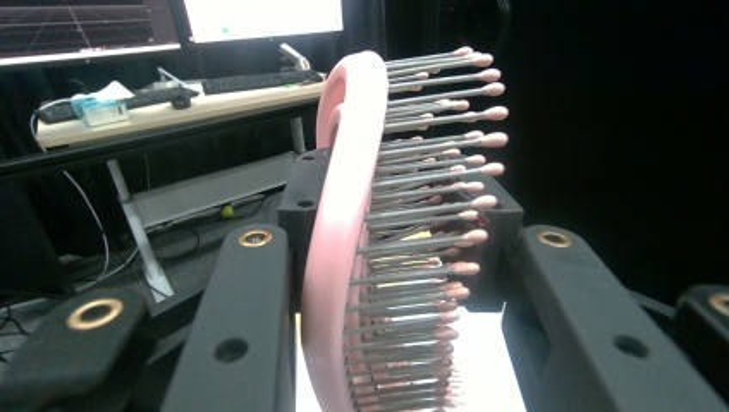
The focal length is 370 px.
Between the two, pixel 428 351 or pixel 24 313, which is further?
pixel 24 313

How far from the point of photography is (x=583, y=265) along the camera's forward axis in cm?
7.1

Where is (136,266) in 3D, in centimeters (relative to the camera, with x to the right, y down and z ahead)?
(-101.6, 26.8, 164.8)

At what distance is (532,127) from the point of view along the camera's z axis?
1.214 m

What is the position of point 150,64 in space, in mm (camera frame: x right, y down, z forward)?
(-809, -537, 1394)

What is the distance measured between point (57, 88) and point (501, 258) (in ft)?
5.863

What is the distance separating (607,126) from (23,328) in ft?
6.758

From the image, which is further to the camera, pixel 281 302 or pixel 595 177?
pixel 595 177

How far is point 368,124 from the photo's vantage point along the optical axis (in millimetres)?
82

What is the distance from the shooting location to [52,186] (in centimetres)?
146.6

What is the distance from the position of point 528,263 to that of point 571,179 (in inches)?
48.01

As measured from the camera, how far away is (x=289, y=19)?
4.945 ft

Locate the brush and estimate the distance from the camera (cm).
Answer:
[339, 215], 7.8 cm

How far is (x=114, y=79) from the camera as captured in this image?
4.457 feet

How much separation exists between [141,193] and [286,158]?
0.634m

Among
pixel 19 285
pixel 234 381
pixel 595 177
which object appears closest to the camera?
pixel 234 381

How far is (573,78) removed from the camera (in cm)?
106.4

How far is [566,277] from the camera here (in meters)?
0.068
